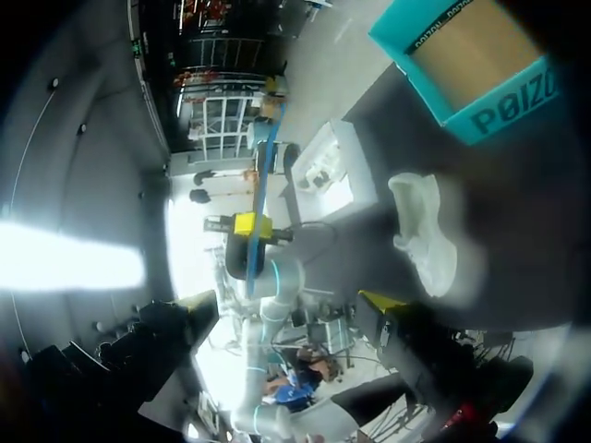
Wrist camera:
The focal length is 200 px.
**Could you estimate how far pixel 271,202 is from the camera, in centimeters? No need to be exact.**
126 cm

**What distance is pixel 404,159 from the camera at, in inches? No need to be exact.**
17 in

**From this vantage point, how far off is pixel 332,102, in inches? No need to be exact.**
70 in

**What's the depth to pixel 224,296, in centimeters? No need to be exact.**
149 cm

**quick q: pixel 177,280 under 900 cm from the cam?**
yes

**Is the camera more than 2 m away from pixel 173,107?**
yes

